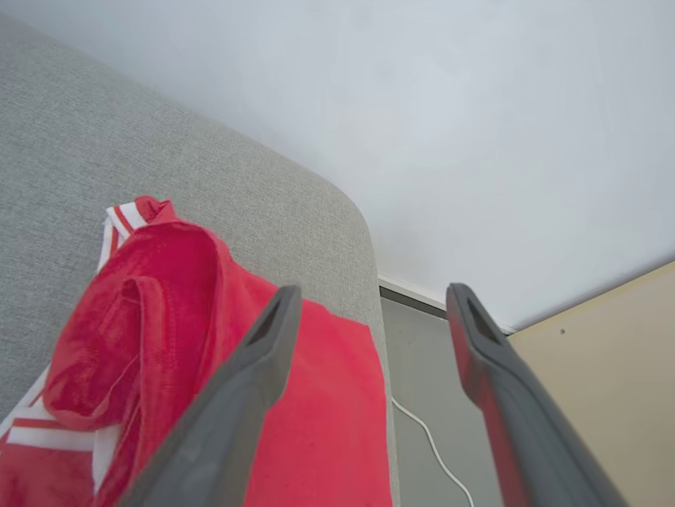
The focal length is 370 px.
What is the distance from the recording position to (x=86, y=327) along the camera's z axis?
0.18m

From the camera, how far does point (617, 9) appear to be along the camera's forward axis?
1.323 ft

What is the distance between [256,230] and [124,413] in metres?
0.18

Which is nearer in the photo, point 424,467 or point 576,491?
point 576,491

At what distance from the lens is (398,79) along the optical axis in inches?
19.44

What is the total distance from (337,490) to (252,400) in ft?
0.58

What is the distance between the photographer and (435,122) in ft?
1.76

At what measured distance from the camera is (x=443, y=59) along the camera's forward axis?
473 millimetres

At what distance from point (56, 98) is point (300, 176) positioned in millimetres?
208

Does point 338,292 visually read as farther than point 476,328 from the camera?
Yes

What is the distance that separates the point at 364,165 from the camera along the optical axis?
1.944 ft

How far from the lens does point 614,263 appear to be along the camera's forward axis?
74.2cm

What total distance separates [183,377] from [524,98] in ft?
1.77

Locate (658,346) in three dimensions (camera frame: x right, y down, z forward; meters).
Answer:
(0.681, 0.193, 0.670)

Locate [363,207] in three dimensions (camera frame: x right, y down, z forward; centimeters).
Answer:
(4.8, -8.2, 66.0)

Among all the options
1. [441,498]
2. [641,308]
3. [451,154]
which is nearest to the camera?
[451,154]

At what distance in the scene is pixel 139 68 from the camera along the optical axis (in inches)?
19.27
